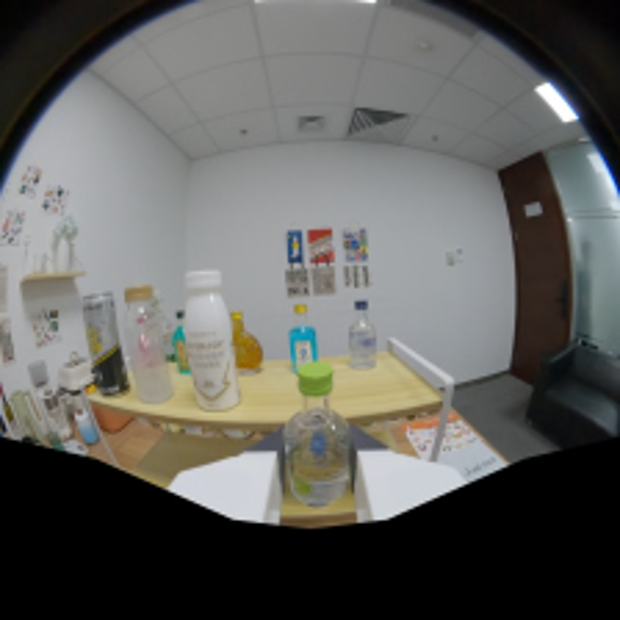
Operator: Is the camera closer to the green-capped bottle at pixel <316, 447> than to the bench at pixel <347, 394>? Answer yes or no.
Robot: yes
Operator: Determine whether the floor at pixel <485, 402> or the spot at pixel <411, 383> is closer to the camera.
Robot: the spot at pixel <411, 383>
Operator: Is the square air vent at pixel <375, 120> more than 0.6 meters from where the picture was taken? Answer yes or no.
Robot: yes
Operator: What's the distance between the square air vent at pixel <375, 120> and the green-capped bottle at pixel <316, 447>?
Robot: I get 2.23 meters.
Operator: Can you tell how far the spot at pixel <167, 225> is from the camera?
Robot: It's roughly 1.62 meters from the lens.
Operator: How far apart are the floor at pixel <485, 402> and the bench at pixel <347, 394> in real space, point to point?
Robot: They're about 2.39 meters apart.
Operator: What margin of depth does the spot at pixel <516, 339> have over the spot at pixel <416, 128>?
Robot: It's 0.59 meters deeper.
